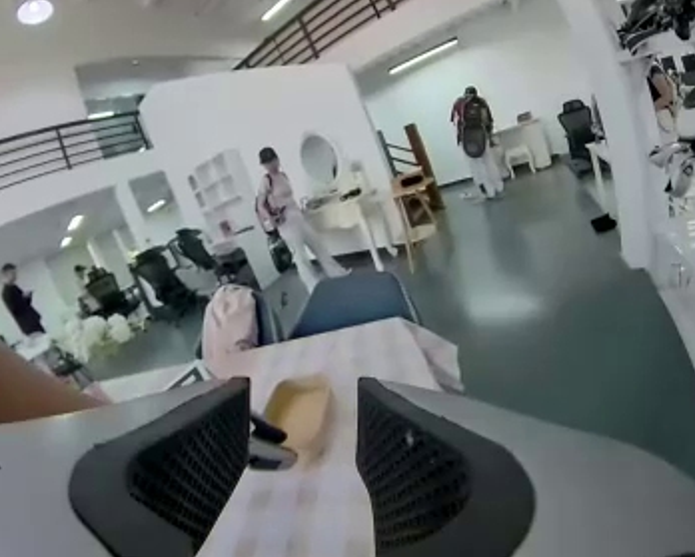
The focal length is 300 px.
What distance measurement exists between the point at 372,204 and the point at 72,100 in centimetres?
553.9

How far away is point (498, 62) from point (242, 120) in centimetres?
390.8

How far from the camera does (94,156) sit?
3.811m

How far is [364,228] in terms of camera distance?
2.737 m

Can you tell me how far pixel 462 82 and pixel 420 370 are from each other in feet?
16.786

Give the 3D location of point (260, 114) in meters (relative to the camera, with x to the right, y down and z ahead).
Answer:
(-0.976, -1.920, 3.101)

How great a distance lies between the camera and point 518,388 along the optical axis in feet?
4.248

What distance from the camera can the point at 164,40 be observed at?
453.6cm

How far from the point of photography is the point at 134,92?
4.813m

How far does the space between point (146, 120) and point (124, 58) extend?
1784 mm

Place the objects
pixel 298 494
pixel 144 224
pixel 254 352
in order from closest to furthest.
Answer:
pixel 298 494
pixel 254 352
pixel 144 224

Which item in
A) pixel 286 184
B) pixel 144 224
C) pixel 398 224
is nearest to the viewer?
pixel 286 184

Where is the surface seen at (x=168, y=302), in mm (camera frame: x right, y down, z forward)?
(-2310, 370, 3524)

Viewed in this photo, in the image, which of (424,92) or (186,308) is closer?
(186,308)

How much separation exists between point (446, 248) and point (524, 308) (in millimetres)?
1277

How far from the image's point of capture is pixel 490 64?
3835 millimetres

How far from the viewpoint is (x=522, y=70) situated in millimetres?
3688

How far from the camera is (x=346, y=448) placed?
0.431 m

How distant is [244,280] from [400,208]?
211.5 centimetres

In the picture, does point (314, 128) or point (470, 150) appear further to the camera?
point (470, 150)

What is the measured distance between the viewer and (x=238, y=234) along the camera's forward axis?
369.2cm

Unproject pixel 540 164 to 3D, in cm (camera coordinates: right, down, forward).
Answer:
(293.7, -158.8, 406.6)

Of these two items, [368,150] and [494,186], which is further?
[494,186]
